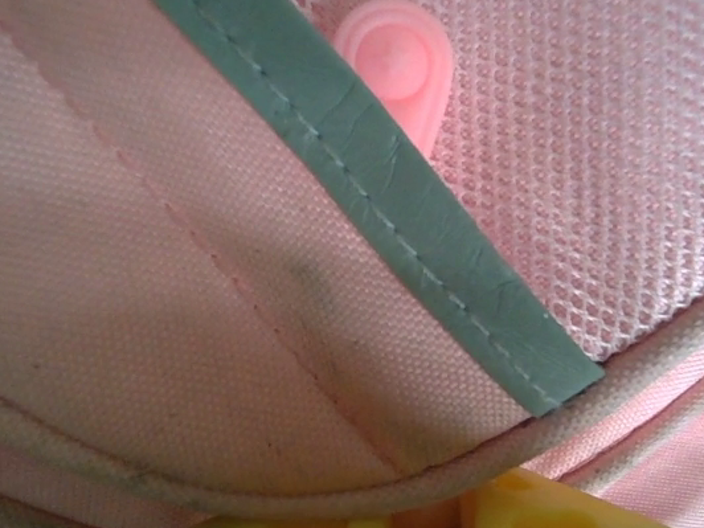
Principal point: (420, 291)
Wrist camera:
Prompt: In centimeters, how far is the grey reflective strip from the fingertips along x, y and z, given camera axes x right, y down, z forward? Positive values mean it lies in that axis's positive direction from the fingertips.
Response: -2.3, -6.6, -3.4

